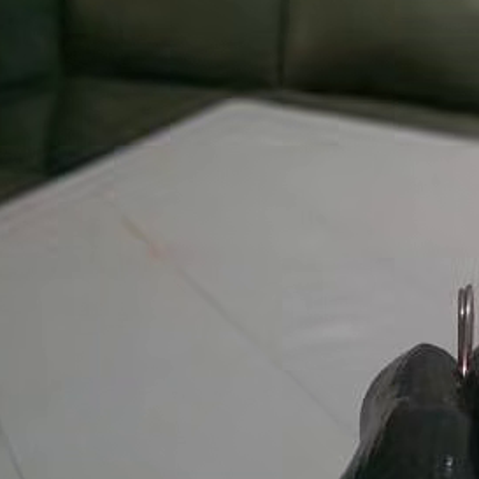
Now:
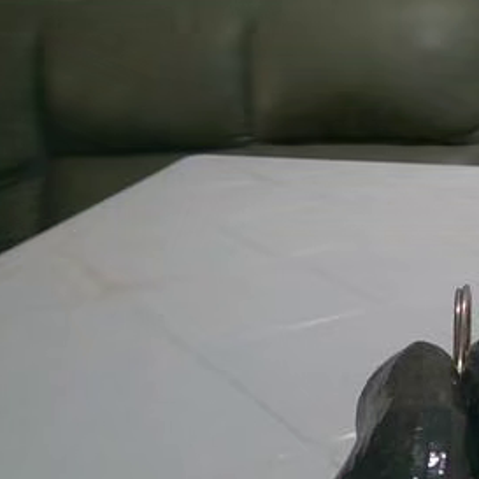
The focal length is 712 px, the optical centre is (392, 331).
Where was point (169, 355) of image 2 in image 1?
[234, 344]
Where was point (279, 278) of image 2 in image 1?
[345, 262]
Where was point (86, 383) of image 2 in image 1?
[145, 369]
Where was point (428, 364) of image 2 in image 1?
on the gripper
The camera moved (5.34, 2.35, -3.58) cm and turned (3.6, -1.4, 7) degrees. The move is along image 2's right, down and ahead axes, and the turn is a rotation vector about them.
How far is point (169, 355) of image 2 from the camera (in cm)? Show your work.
Match in image 1: (234, 344)
Lens distortion: small
Without the rotation = (234, 344) rotated by (-3.6, 1.4, -7) degrees = (257, 407)
Parallax in x = 257 - 169 = 88 px
Pixels from centre = 257 - 392 = -135 px
Depth = (focal length * move right - pixels from centre * move ahead) / parallax = (712 * 5.34 - (-135) * (-3.58)) / 88 = (3802.08 - 483.3) / 88 = 3318.78 / 88 = 37.7 cm
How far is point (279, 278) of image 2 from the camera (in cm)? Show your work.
Match in image 1: (345, 262)
Lens distortion: small
Without the rotation = (345, 262) rotated by (-3.6, 1.4, -7) degrees = (357, 312)
Parallax in x = 357 - 279 = 78 px
Pixels from centre = 357 - 392 = -35 px
Depth = (focal length * move right - pixels from centre * move ahead) / parallax = (712 * 5.34 - (-35) * (-3.58)) / 78 = (3802.08 - 125.3) / 78 = 3676.78 / 78 = 47.1 cm
